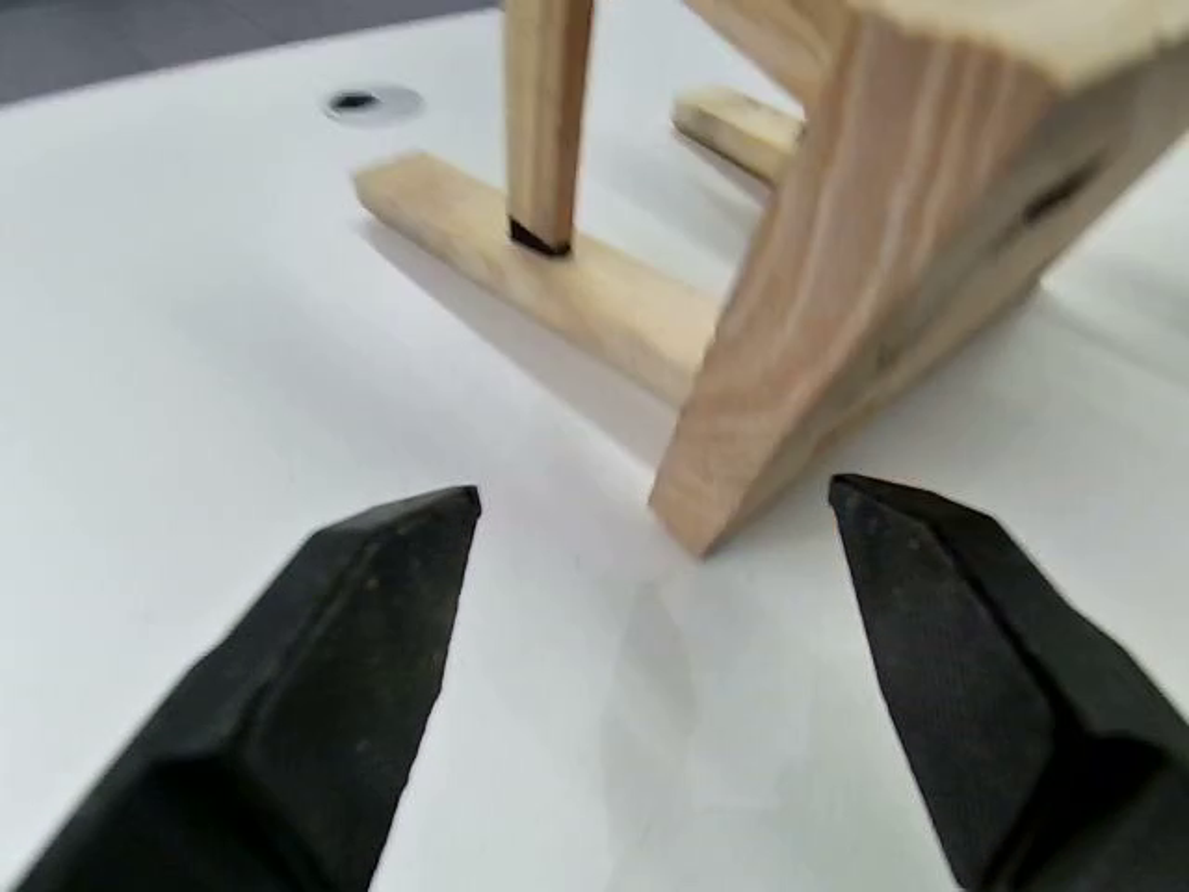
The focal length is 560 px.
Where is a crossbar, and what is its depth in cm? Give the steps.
Position in the image: (545, 114)
Edge pixels: (506, 128), (582, 128)
Span in pixels = 582 - 506 = 76 px
Physical span ~ 2.6 cm
Distance = focal length * physical span / span in pixels = 560 * 2.6 / 76 = 19.2 cm
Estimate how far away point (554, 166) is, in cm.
19.8
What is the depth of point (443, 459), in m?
0.188
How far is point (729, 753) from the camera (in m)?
0.138
